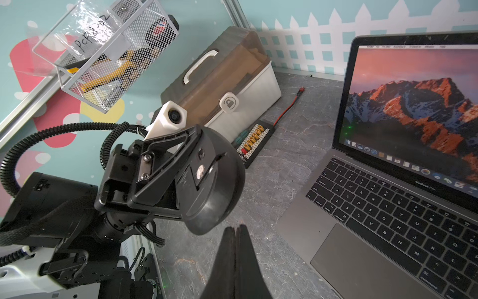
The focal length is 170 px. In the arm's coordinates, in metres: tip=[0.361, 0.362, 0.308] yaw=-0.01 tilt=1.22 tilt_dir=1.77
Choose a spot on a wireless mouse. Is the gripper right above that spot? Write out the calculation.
Wireless mouse: at (214, 191)
Spot straight below the gripper: (320, 279)
Offset right in the picture: about -0.006 m
Offset up in the picture: about 0.023 m
Picture right, in the arm's axes = (cos(yaw), sin(yaw)) = (cos(-0.01), sin(-0.01)) = (1.000, -0.010)
Picture up, in the arm's axes = (-sin(yaw), cos(yaw)) = (0.010, 1.000)
Move = offset right * picture right + offset up * picture up = -0.006 * (1.000, -0.010) + 0.023 * (0.010, 1.000) = (-0.006, 0.023) m
New position = tip + move = (0.361, 0.362) + (-0.006, 0.023) = (0.355, 0.385) m
Length of the move = sqrt((-0.006)^2 + 0.023^2) = 0.024 m
Lined up (within 0.02 m)? 0.024 >= 0.02, so no
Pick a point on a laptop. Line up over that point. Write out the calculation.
Laptop: at (388, 206)
Spot straight below the gripper: (320, 279)
Offset right in the picture: about 0.137 m
Offset up in the picture: about 0.088 m
Picture right, in the arm's axes = (cos(yaw), sin(yaw)) = (cos(-0.01), sin(-0.01)) = (1.000, -0.010)
Picture up, in the arm's axes = (-sin(yaw), cos(yaw)) = (0.010, 1.000)
Move = offset right * picture right + offset up * picture up = 0.137 * (1.000, -0.010) + 0.088 * (0.010, 1.000) = (0.138, 0.087) m
New position = tip + move = (0.361, 0.362) + (0.138, 0.087) = (0.499, 0.449) m
Length of the move = sqrt(0.138^2 + 0.087^2) = 0.163 m
Already lined up (within 0.02 m)? 0.163 >= 0.02, so no
